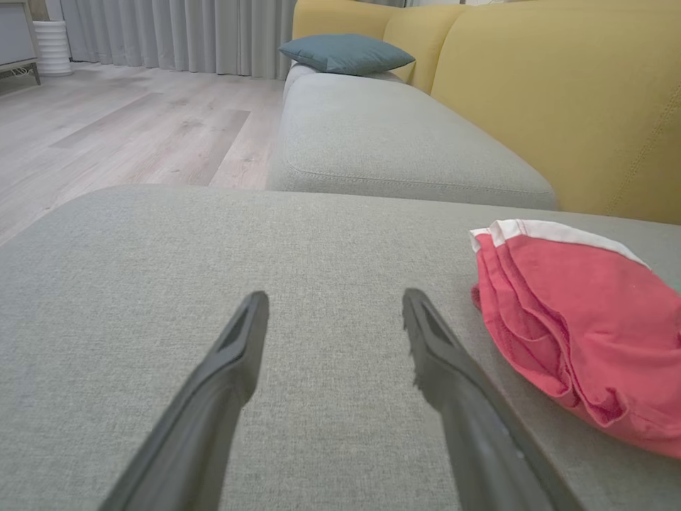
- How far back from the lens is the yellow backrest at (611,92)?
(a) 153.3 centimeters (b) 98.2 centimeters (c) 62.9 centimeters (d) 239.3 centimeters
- (c) 62.9 centimeters
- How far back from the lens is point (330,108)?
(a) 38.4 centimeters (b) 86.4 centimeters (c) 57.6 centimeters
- (b) 86.4 centimeters
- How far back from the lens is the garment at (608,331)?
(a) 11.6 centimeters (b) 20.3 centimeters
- (b) 20.3 centimeters
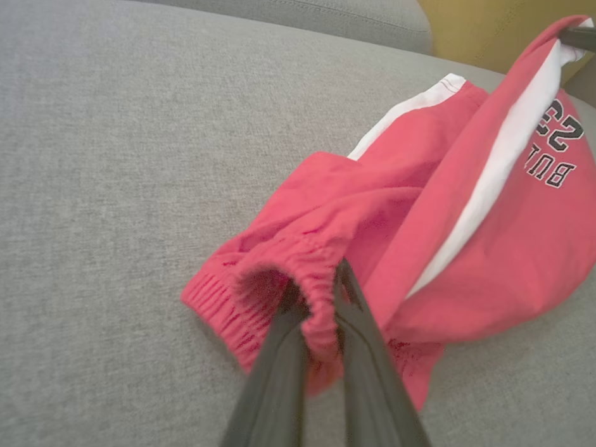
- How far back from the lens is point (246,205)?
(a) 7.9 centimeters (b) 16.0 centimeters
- (b) 16.0 centimeters
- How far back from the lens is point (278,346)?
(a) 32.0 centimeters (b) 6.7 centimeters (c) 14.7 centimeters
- (b) 6.7 centimeters
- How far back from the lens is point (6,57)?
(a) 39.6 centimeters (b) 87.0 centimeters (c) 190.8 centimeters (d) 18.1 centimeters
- (d) 18.1 centimeters
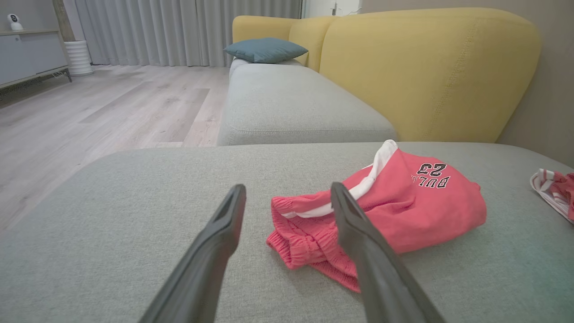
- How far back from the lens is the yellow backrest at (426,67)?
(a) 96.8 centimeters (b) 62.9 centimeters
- (b) 62.9 centimeters
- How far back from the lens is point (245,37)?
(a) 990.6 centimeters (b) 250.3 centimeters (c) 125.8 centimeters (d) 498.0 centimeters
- (b) 250.3 centimeters
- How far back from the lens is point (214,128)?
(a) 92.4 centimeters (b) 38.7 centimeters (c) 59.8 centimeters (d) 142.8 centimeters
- (d) 142.8 centimeters
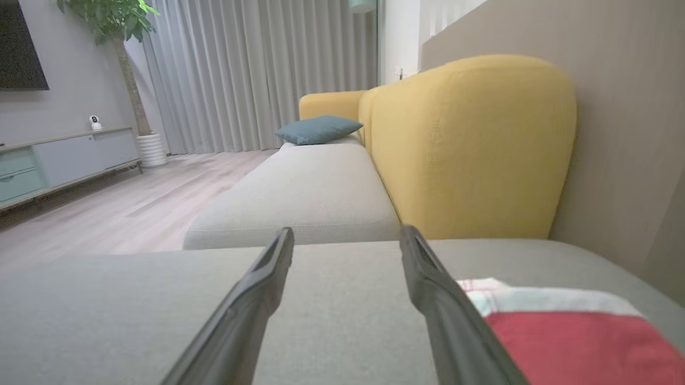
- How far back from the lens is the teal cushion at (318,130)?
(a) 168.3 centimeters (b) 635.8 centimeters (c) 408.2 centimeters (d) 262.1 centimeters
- (a) 168.3 centimeters
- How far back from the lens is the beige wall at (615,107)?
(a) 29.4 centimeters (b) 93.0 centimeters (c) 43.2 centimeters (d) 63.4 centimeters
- (c) 43.2 centimeters
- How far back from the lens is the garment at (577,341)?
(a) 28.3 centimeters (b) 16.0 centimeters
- (b) 16.0 centimeters
